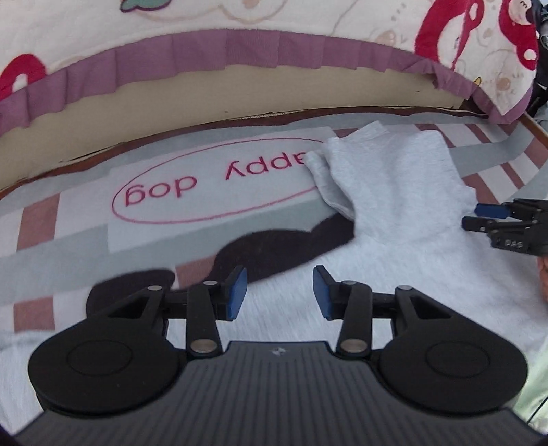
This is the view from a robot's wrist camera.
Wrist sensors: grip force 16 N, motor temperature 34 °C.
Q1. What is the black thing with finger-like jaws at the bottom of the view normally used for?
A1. Gripping and picking things up

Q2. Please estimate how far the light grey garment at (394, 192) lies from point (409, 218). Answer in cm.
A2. 3.3 centimeters.

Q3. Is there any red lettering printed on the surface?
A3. Yes, there are red words printed on it.

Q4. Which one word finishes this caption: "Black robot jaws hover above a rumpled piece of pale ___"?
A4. Fabric

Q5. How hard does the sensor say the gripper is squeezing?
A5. 16 N

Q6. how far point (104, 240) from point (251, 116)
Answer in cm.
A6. 25.2 centimeters.

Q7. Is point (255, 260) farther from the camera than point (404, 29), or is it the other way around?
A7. Point (404, 29).

